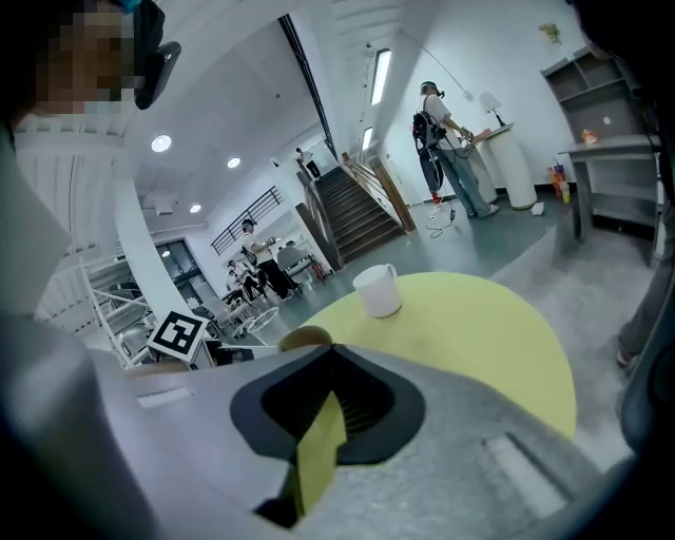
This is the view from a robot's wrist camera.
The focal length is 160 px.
distance camera to the spot at x=287, y=223 (feet)	20.3
distance between the spot at x=405, y=264 and the spot at x=334, y=309 (feet)	4.2
d(the spot at x=287, y=223, the spot at x=190, y=232) (feet)	15.2
measured distance the spot at x=319, y=149 to the spot at x=366, y=285 (feet)	26.1
the spot at x=366, y=285 depth estimate (feet)	1.0
the spot at x=319, y=149 depth (feet)	20.2
measured depth of the spot at x=334, y=309 (feet)	1.6
depth to the spot at x=190, y=232 (feet)	18.6
